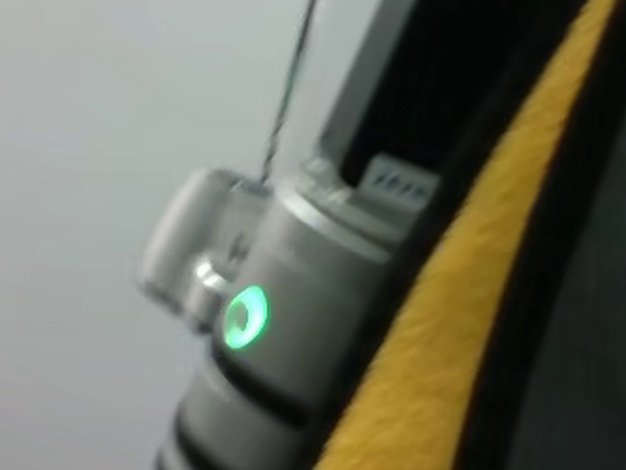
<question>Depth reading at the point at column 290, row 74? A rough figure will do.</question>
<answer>68 cm.</answer>
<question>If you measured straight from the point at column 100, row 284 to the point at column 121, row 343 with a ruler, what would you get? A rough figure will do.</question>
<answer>3 cm.</answer>
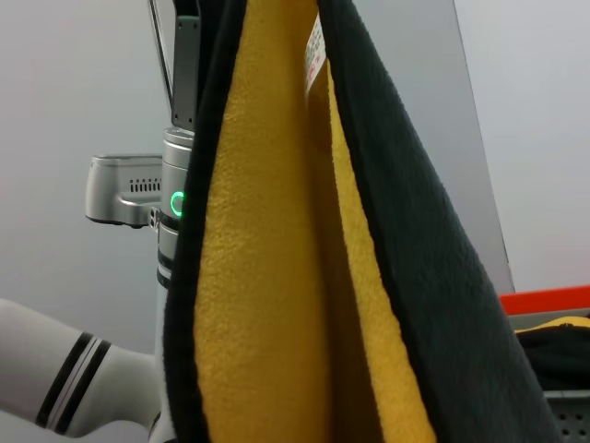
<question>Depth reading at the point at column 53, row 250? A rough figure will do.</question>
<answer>62 cm.</answer>
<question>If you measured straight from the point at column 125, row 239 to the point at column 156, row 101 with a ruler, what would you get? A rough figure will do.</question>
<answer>17 cm.</answer>
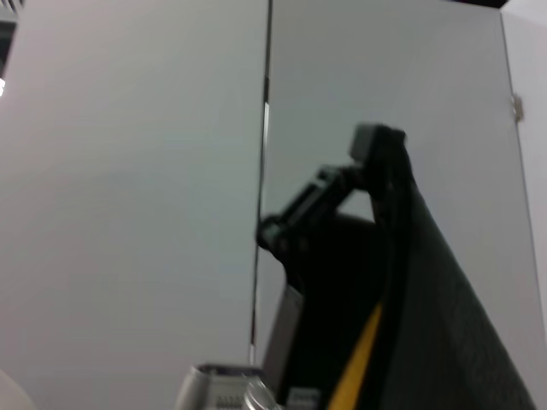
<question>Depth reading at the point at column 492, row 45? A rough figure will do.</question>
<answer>85 cm.</answer>
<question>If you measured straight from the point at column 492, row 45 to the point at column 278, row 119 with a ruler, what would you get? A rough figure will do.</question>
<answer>38 cm.</answer>
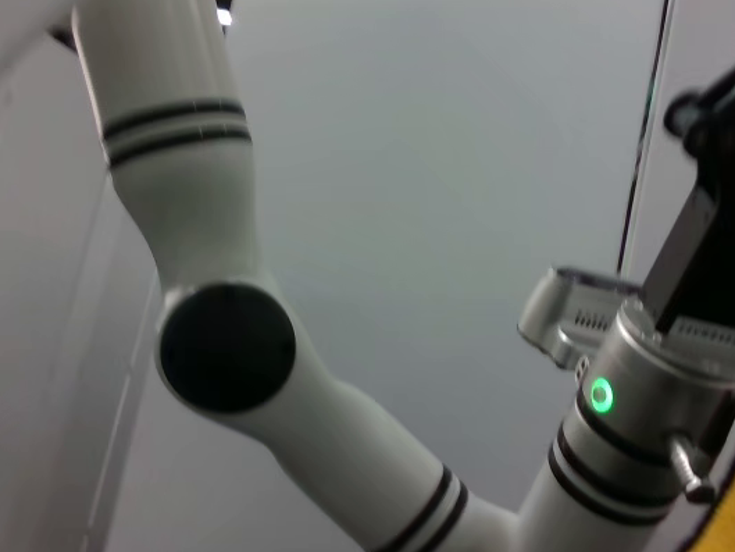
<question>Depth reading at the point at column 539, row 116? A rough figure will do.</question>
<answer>72 cm.</answer>
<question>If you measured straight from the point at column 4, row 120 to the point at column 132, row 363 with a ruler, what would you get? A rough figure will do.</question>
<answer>89 cm.</answer>
